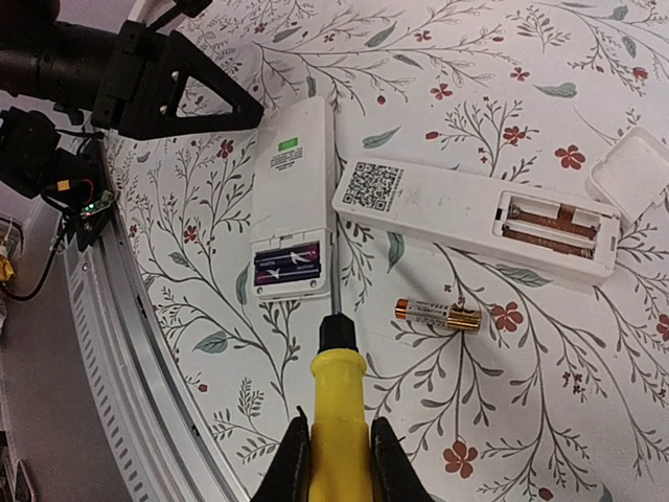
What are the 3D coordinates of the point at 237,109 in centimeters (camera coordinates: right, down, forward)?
(-6.6, -9.4, 22.1)

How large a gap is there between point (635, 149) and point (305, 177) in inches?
7.78

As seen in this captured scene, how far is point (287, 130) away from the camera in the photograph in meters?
0.23

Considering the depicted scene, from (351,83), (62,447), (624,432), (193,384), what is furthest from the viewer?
(62,447)

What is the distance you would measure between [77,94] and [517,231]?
26.7 cm

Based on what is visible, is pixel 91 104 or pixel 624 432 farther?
pixel 91 104

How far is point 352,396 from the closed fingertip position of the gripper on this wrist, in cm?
1.1

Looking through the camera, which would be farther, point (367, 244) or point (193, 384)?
point (193, 384)

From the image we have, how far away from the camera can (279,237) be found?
210mm

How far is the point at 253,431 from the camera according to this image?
7.70 inches

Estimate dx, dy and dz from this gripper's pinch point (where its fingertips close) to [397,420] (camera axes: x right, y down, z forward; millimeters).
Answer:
(30, 34, 71)

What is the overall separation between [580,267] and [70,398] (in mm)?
454

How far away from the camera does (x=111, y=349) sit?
0.28 metres

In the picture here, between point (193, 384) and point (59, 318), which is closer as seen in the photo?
point (193, 384)

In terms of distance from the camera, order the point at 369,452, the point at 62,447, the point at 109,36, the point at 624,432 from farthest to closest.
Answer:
the point at 62,447, the point at 109,36, the point at 624,432, the point at 369,452

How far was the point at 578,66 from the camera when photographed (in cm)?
17.4

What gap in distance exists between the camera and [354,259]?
0.664 feet

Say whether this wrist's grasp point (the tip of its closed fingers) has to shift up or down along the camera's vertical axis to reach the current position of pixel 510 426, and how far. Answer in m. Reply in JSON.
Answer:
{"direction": "down", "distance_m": 0.031}

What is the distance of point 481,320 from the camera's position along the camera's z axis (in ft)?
0.53

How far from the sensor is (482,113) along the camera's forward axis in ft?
0.64

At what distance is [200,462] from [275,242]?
0.16 metres

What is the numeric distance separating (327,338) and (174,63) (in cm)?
17.6

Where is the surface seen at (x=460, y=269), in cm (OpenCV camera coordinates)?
(6.3, 1.0, 17.5)

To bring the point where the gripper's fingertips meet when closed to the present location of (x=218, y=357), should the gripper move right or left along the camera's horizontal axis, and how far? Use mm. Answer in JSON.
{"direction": "left", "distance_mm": 80}

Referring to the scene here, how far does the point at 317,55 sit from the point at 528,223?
8.71 inches

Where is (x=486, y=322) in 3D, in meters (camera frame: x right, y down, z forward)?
(0.073, 0.036, 0.162)

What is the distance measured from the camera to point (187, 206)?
0.928ft
